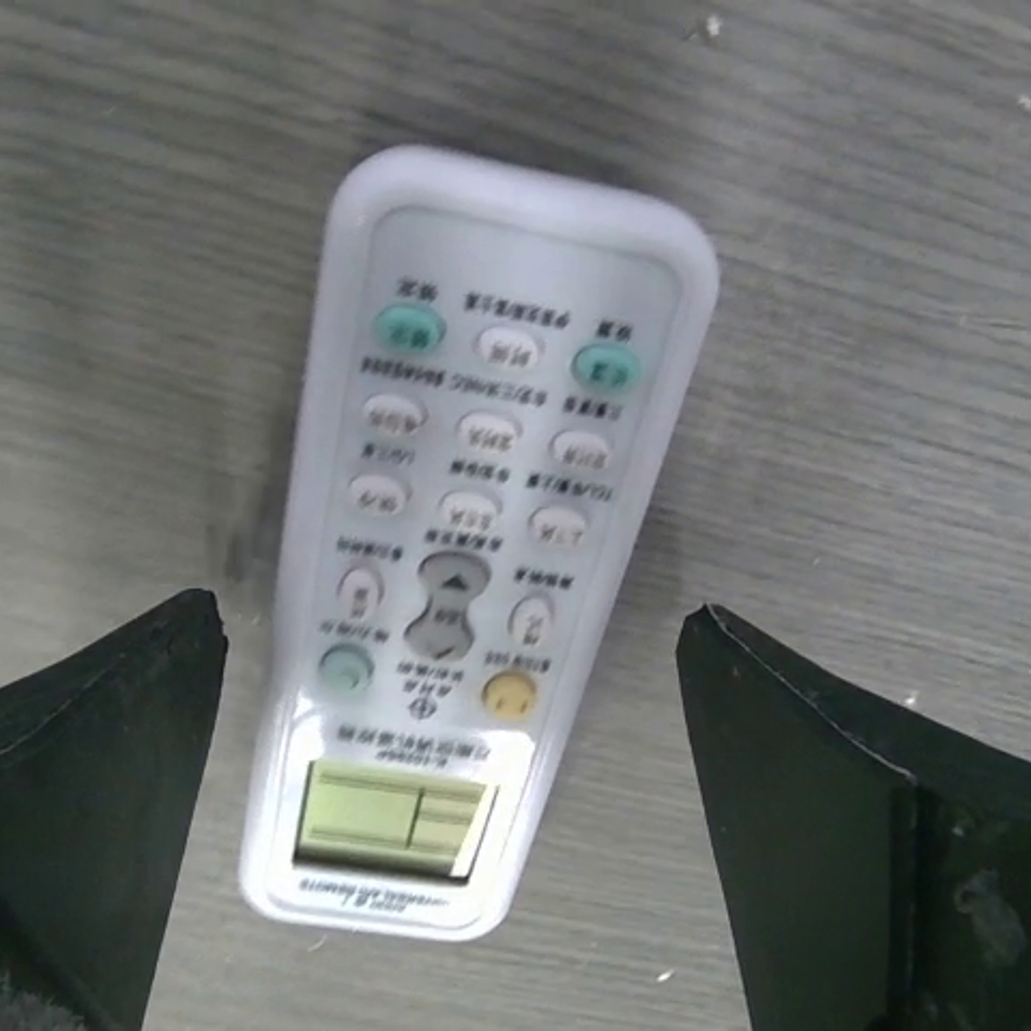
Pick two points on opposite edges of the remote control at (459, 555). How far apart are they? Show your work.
Real span: about 4.8 cm
Opposite edges: (286, 521), (619, 588)
Span in pixels = sqrt((619 - 286)^2 + (588 - 521)^2) = 340 px
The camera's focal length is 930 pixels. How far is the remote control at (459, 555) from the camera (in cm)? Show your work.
Depth = focal length * real span / span in pixels = 930 * 4.8 / 340 = 13.1 cm
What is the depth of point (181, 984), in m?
0.20
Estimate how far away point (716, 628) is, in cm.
13.1
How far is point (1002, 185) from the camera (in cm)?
13.0
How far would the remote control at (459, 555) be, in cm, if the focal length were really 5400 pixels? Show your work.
Depth = focal length * real span / span in pixels = 5400 * 4.8 / 340 = 76.2 cm
